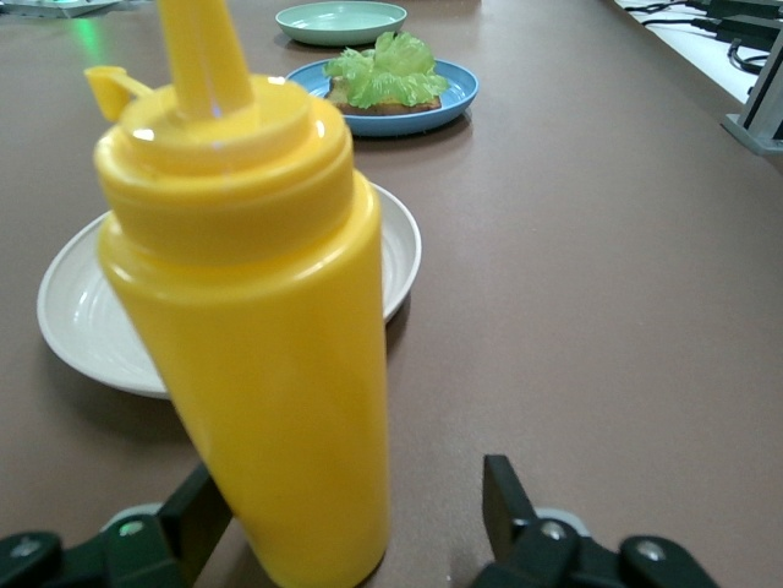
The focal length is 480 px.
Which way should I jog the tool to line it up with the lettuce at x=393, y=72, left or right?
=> right
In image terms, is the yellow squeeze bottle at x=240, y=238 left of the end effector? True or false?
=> True
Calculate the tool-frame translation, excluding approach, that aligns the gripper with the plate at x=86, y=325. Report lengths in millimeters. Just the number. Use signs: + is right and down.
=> -139, -38
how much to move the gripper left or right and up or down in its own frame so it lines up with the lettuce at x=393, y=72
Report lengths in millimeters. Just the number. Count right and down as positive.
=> 13, -242
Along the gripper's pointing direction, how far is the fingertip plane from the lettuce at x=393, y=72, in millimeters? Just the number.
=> 329
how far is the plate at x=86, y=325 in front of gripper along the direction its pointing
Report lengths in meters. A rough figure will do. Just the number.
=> 0.07
